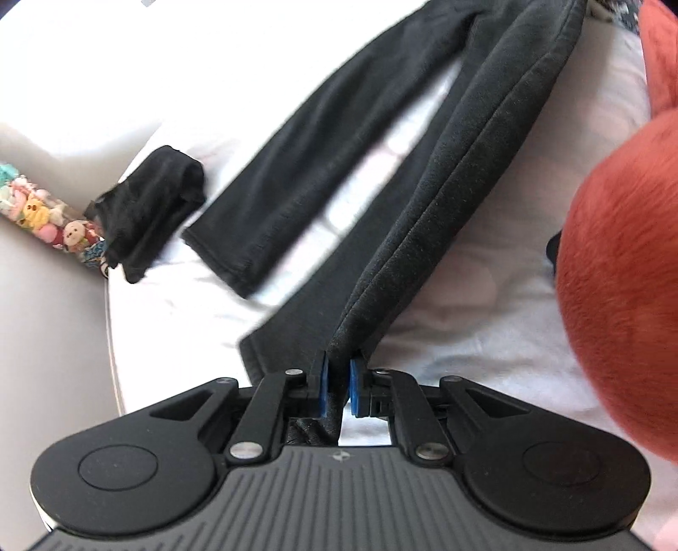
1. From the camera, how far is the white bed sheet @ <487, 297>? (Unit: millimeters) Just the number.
235
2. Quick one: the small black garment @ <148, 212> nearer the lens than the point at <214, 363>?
No.
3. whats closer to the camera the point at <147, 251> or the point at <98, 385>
point at <147, 251>
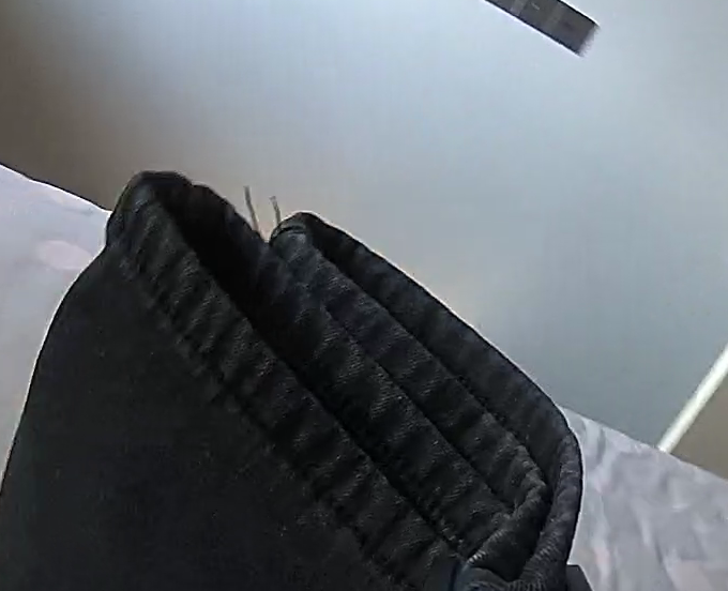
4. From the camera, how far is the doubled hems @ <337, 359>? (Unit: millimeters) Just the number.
174
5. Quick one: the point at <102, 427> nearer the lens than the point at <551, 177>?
Yes.
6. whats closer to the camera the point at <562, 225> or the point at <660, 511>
point at <660, 511>
